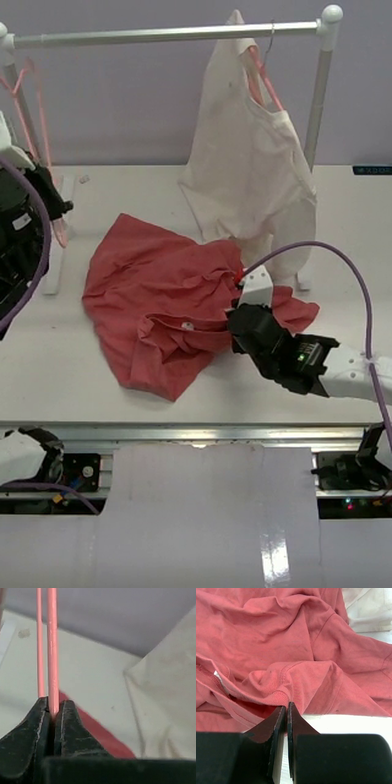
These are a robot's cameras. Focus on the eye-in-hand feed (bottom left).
Comparing how far the point at (x=31, y=602) and the point at (x=28, y=750) are from the camera, the farther is the point at (x=31, y=602).
The vector from the point at (x=169, y=697) to the point at (x=131, y=677) has a length of 10.0 cm.
Looking through the camera, the point at (x=131, y=677) is about 74.4 cm away.
Depth comparison of the point at (x=144, y=623) and the point at (x=65, y=742): the farther is the point at (x=144, y=623).
The point at (x=169, y=697) appears at a camera distance of 70.5 cm.
Measured in 3D, the distance from the point at (x=150, y=752) to the point at (x=65, y=742) is 58.6 cm.
From where the picture was taken, the point at (x=150, y=752) is about 65.5 cm away.
